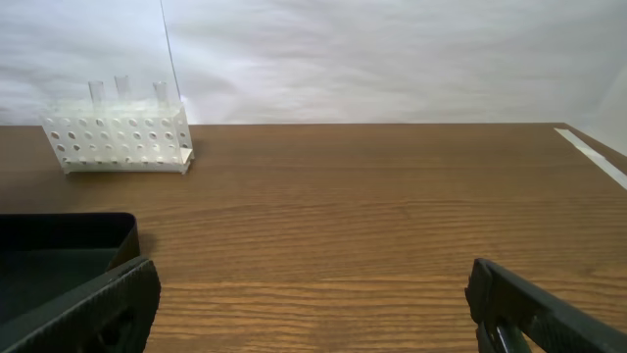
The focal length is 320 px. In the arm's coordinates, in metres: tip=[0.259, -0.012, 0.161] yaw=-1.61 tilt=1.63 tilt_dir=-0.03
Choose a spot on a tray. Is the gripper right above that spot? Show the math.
Tray: at (58, 257)
Where the gripper would land: below the picture
Error right in the picture ≈ -0.271 m
Error up in the picture ≈ 0.150 m
Picture right, in the arm's axes = (cos(yaw), sin(yaw)) = (cos(-1.61), sin(-1.61)) = (-0.039, -0.999)
Picture up, in the arm's axes = (-sin(yaw), cos(yaw)) = (0.999, -0.039)
Move = error right × picture right + error up × picture up = -0.271 × (-0.039, -0.999) + 0.150 × (0.999, -0.039) = (0.160, 0.265) m
New position = tip + move = (0.259, -0.012) + (0.160, 0.265) = (0.419, 0.253) m
Distance to move = √(0.160² + 0.265²) = 0.310 m
Lined up (within 0.02 m)? 0.310 ≥ 0.02, so no
